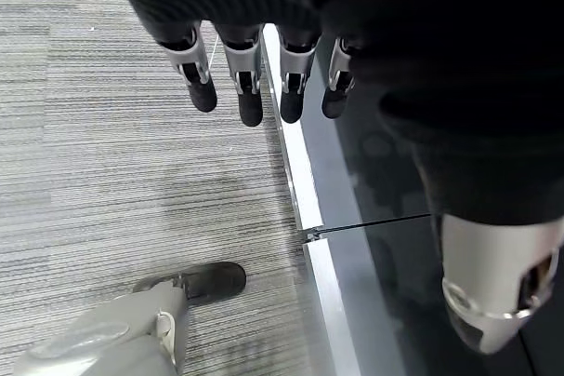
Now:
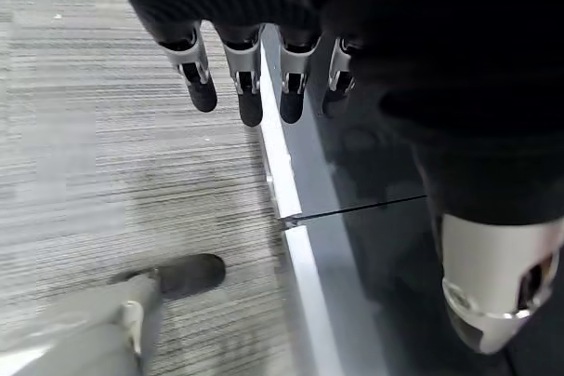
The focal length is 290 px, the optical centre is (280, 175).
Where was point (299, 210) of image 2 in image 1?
[321, 223]
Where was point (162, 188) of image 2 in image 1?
[186, 196]
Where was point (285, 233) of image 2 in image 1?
[307, 245]
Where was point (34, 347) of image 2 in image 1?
[79, 357]
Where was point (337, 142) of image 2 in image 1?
[360, 155]
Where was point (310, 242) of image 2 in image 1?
[332, 256]
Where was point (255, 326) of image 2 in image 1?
[276, 336]
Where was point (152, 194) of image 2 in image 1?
[177, 202]
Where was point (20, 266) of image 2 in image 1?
[54, 269]
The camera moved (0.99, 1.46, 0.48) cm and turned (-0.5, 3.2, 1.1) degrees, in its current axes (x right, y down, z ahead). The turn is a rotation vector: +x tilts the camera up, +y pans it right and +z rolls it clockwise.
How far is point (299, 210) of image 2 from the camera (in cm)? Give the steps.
Match in image 1: (321, 223)
Lens distortion: small
With the camera's turn undone = (321, 223) rotated by (0.5, -3.2, -1.1) degrees = (305, 219)
Shift in y = 219 - 210 = 9 px, too small to triangulate
Depth by eye ≈ 43.8 cm
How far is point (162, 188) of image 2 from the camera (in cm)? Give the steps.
Match in image 1: (186, 196)
Lens distortion: small
With the camera's turn undone = (186, 196) rotated by (0.5, -3.2, -1.1) degrees = (168, 196)
Shift in y = 196 - 188 = 8 px, too small to triangulate
Depth by eye ≈ 53.2 cm
